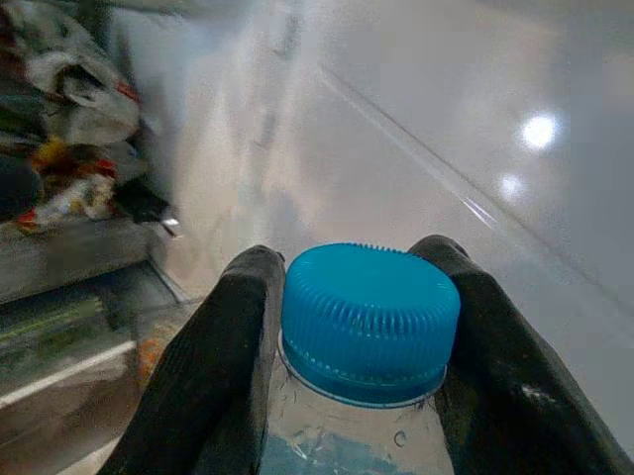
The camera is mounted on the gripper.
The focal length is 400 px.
Query: What's the range from the camera to the spot at pixel (182, 257) (inches)? Reply in plain English.
Result: Seen from the camera, the spot at pixel (182, 257) lies at a depth of 21.3 in.
Query: How far off is the blue cap @ (369, 318) from whoever took this picture (inches)? Reply in plain English.
Result: Measured from the camera, the blue cap @ (369, 318) is 2.4 in away.
Query: whether the spot at pixel (264, 217) is farther from the viewer than the spot at pixel (491, 138)
Result: Yes.
